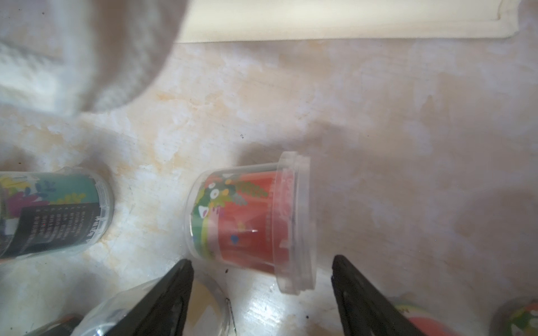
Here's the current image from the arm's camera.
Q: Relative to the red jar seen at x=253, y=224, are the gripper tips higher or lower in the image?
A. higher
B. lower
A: B
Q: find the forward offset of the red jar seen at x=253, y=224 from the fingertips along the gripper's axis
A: 1.2 cm
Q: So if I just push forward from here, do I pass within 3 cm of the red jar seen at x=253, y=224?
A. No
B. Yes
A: B
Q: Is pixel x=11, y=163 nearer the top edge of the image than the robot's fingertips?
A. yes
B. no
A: A
